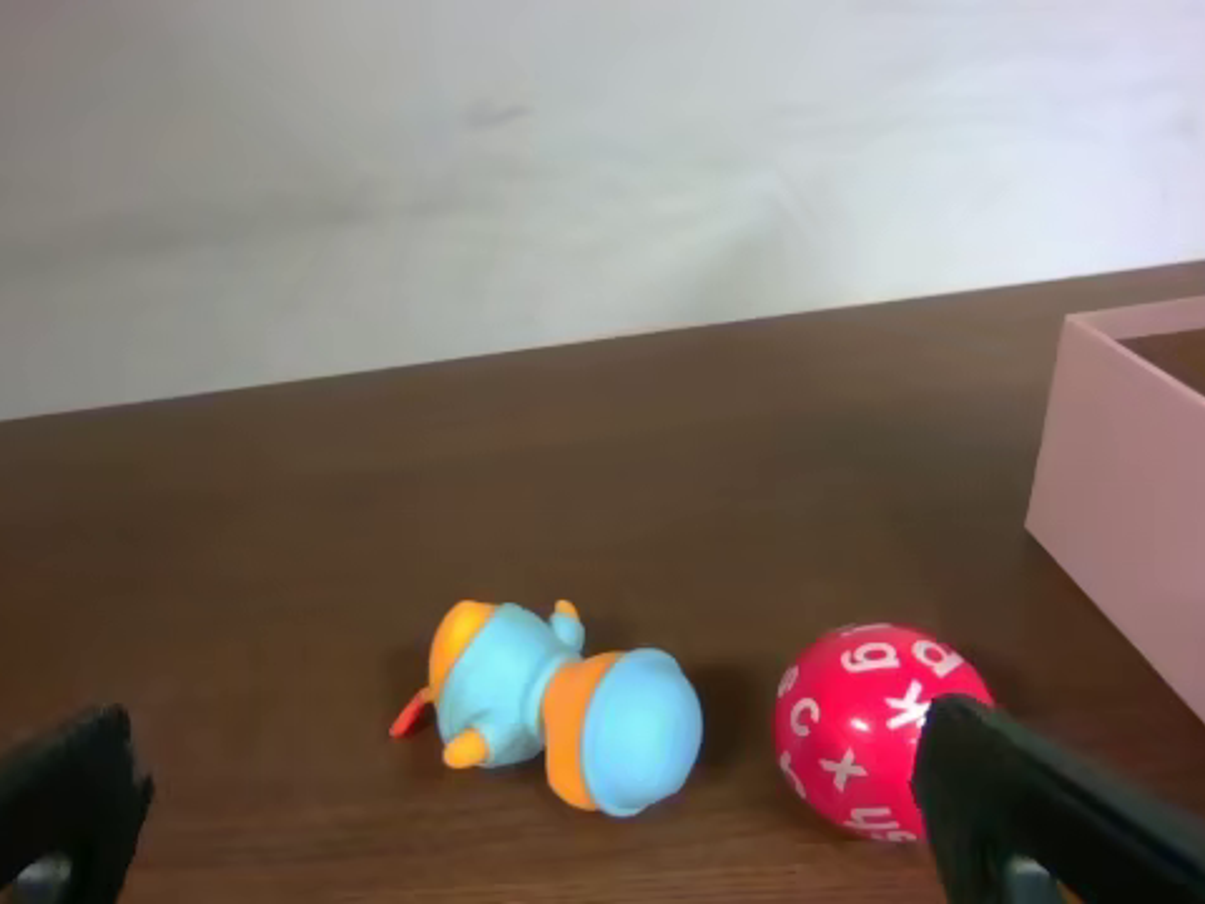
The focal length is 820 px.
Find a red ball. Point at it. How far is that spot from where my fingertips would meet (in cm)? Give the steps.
Where the fingertips would meet: pixel (530, 743), depth ~ 9.5 cm
Red ball: pixel (862, 686), depth ~ 23.2 cm
Ahead = object depth - fingertip depth = 23.2 - 9.5 = 13.7 cm
Right of the fingertips ~ 9.4 cm
Down from the fingertips ~ 3.3 cm
Straight-line distance = sqrt(ahead**2 + right**2 + down**2) = sqrt(13.7**2 + 9.4**2 + 3.3**2) = 16.9 cm
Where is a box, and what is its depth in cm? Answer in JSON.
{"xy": [1183, 511], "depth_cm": 26.0}
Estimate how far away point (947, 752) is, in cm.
8.9
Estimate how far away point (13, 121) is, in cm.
55.4
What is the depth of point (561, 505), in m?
0.439
